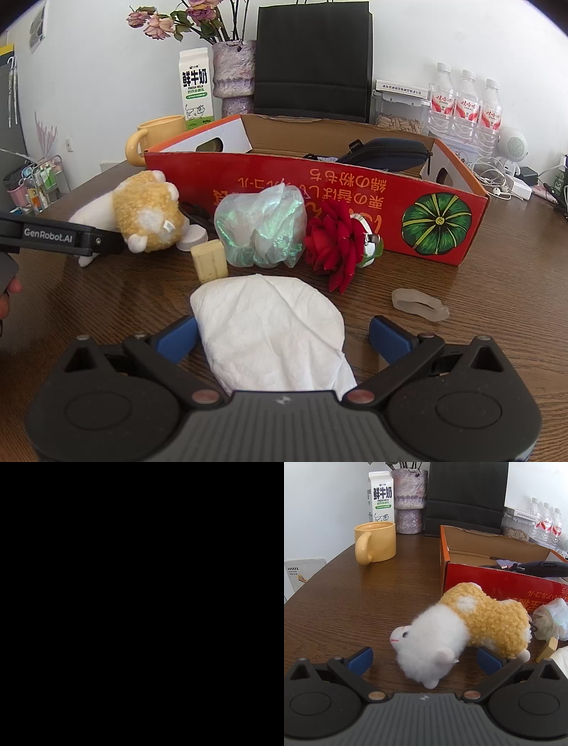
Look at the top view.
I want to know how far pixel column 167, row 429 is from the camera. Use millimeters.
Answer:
Looks like 42 millimeters.
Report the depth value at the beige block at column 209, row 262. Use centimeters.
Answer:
I'd say 17.1 centimeters.
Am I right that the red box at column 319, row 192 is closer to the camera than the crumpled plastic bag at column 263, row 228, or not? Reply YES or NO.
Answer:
NO.
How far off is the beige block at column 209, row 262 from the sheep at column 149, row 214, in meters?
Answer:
Approximately 0.059 meters.
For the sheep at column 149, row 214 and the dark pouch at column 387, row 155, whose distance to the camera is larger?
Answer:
The farther one is the dark pouch.
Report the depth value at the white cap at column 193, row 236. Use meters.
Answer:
It's roughly 0.215 meters from the lens.
